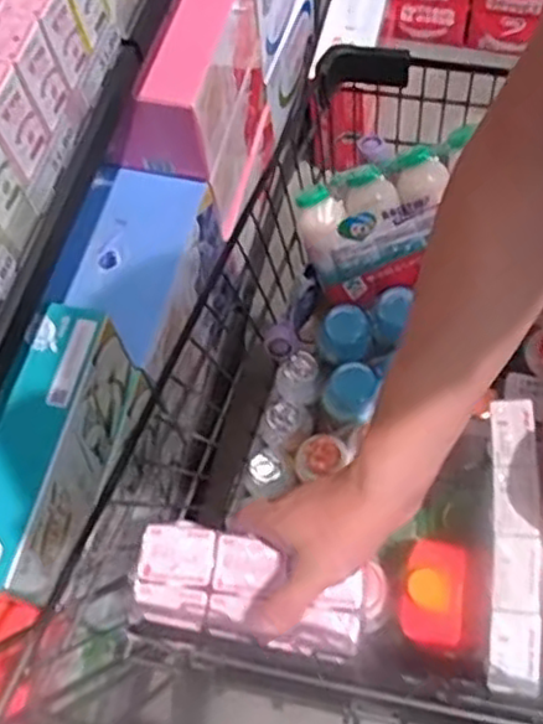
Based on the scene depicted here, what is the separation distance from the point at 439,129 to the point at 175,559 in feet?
1.675

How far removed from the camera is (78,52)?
0.721m

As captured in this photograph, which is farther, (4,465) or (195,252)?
(195,252)

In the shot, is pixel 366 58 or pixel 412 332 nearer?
pixel 412 332

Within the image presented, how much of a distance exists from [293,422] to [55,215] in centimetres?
28.8

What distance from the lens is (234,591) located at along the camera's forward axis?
55.8cm

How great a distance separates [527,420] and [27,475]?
0.452 meters

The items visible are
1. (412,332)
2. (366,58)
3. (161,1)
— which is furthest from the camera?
(161,1)

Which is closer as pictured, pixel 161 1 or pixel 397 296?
pixel 397 296

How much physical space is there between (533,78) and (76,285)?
73.5cm

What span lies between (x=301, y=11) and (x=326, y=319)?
0.850 metres

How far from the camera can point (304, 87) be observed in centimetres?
147.6

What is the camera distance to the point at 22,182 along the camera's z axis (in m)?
0.678

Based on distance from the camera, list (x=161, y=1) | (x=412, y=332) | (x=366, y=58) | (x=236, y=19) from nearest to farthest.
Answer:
(x=412, y=332) < (x=366, y=58) < (x=161, y=1) < (x=236, y=19)

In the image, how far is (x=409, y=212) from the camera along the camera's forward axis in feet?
2.479

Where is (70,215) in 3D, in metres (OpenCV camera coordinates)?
(-0.189, -0.140, 0.765)

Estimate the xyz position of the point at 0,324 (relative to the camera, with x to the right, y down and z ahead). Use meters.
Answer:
(-0.220, -0.033, 0.678)

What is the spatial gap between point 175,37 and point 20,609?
66.3 cm

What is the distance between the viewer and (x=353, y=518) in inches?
18.28

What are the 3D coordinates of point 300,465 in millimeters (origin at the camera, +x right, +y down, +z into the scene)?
(28, 93, 748)

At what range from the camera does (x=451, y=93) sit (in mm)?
777

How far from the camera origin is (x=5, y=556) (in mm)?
729

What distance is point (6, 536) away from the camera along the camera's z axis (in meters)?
0.737
